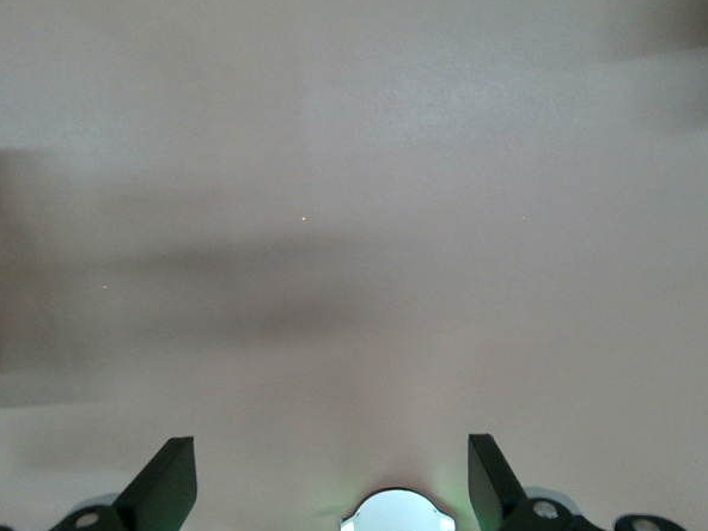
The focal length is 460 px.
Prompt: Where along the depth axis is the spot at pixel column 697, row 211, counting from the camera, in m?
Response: 0.616

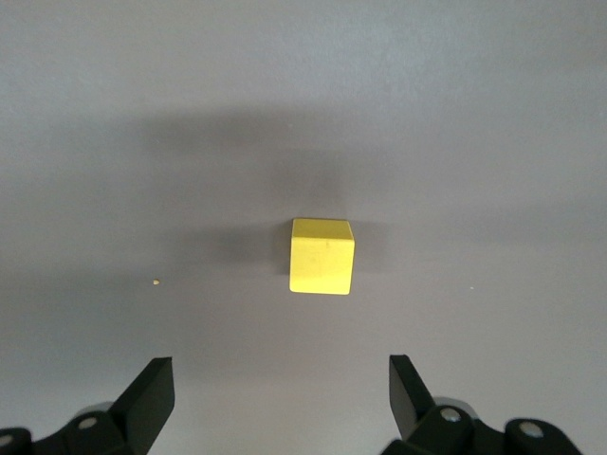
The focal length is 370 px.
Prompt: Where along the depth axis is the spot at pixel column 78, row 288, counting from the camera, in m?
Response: 0.347

